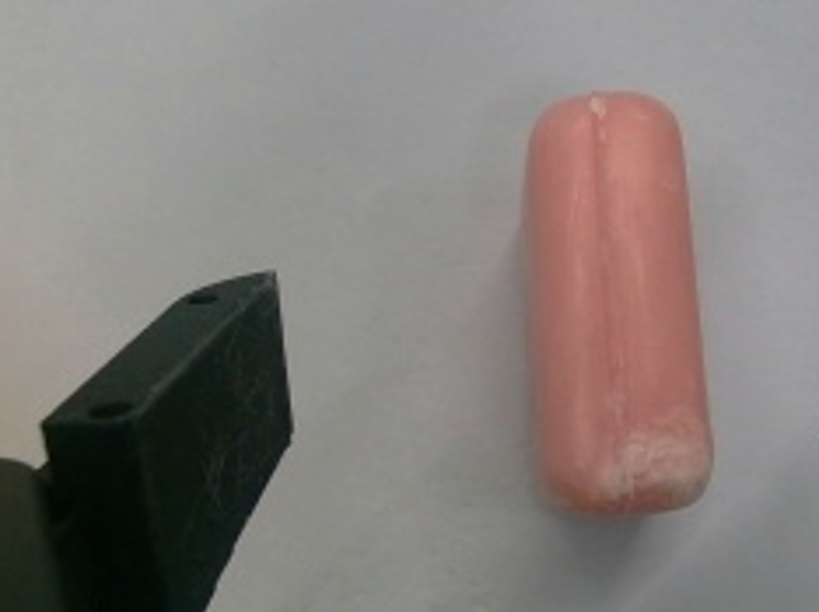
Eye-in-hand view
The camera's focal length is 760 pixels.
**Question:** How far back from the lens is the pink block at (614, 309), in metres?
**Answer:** 0.130

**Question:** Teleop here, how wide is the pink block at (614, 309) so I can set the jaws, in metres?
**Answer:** 0.029

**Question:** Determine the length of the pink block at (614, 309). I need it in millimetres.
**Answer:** 76

